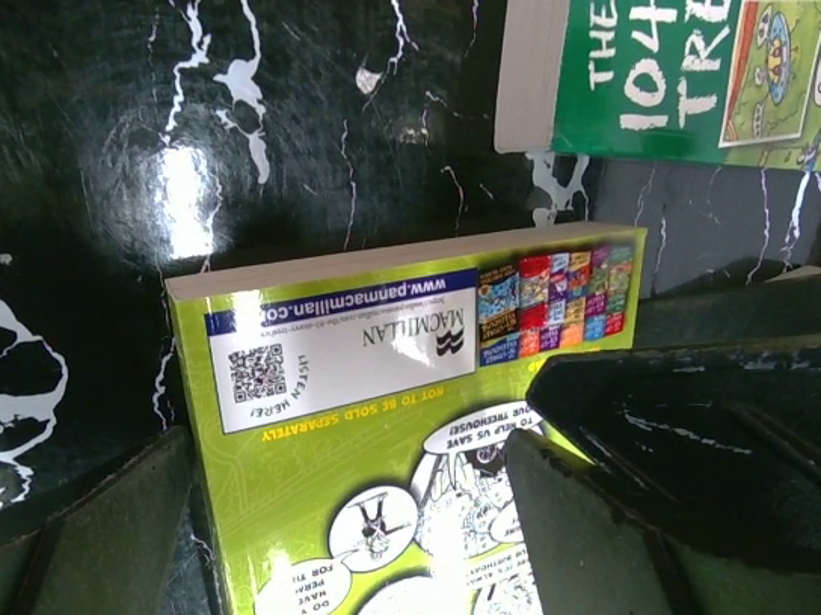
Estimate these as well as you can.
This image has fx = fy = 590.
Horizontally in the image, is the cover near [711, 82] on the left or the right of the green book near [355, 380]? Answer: right
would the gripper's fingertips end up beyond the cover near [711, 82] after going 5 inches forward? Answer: Yes
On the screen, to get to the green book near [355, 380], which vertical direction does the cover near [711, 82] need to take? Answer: down
